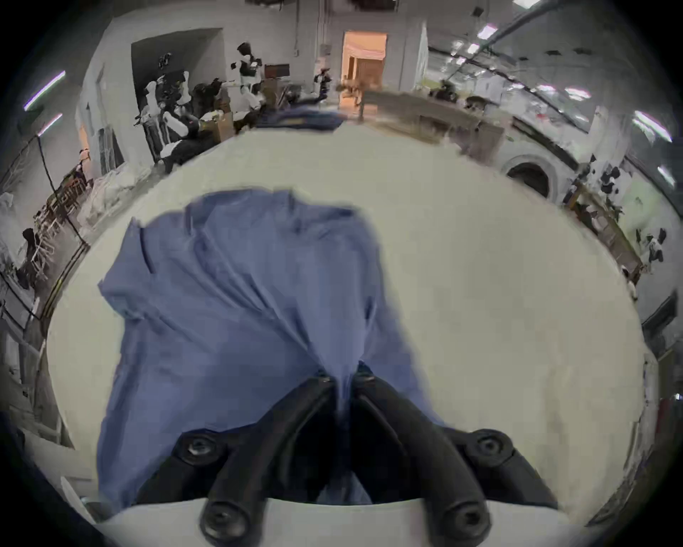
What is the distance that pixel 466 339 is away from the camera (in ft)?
0.550

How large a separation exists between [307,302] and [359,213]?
15.3 centimetres

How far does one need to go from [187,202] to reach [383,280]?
336mm

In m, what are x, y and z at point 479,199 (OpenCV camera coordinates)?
(0.292, -0.158, 0.348)

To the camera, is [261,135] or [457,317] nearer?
[457,317]

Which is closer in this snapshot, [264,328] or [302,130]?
[264,328]

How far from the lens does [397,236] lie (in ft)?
0.793

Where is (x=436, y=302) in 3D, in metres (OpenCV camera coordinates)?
(0.096, 0.029, 0.189)

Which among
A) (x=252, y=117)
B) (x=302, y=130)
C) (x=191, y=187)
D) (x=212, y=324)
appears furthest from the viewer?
(x=252, y=117)

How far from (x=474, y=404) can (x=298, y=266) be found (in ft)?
0.651

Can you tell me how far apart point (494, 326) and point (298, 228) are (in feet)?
0.764

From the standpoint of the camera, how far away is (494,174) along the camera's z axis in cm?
51.2

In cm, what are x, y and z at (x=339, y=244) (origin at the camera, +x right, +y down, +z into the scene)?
(-0.2, -2.7, 18.7)

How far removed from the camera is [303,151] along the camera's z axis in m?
0.392

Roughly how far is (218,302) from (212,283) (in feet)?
0.060

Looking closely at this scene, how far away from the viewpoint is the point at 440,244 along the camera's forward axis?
24.2 centimetres

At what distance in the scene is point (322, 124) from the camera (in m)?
0.506

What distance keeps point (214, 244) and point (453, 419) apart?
0.265 metres

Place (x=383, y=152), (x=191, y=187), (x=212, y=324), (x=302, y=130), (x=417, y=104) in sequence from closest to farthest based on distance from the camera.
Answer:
(x=212, y=324)
(x=191, y=187)
(x=383, y=152)
(x=302, y=130)
(x=417, y=104)

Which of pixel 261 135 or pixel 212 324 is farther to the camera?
pixel 261 135

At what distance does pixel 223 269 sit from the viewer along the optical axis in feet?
0.518

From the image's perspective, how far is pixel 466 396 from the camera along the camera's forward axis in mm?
135

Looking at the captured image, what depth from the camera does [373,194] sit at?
11.67 inches
